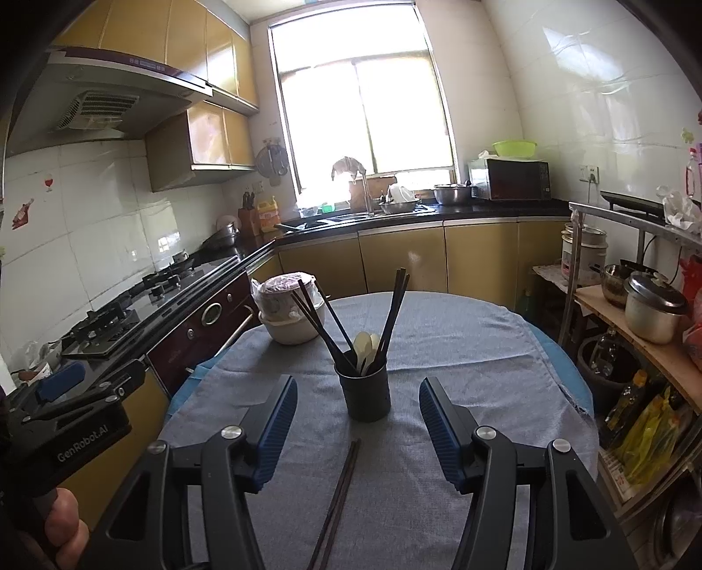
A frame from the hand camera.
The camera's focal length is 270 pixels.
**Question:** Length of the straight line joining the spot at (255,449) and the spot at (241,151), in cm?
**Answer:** They're about 187.8 centimetres apart.

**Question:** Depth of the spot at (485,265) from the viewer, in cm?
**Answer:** Close to 128.6 centimetres.

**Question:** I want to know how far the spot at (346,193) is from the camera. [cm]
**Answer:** Close to 171.7 centimetres.

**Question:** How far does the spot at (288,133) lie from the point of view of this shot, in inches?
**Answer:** Somewhere near 62.2 inches.

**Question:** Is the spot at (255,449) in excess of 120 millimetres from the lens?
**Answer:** no

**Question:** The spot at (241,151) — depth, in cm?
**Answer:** Its depth is about 143.0 centimetres.

